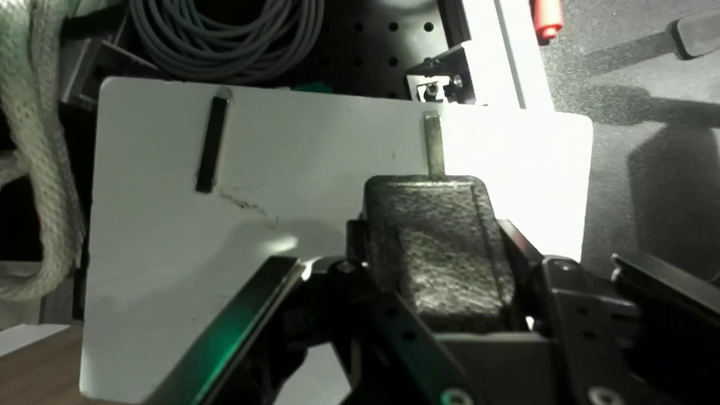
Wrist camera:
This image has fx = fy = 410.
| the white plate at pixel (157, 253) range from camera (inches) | 10.0 |
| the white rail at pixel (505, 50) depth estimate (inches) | 10.1 |
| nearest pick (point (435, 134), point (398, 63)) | point (435, 134) |
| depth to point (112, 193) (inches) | 10.1 |
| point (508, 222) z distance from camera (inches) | 6.2 |
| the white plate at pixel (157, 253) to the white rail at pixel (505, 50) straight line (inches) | 9.8 |
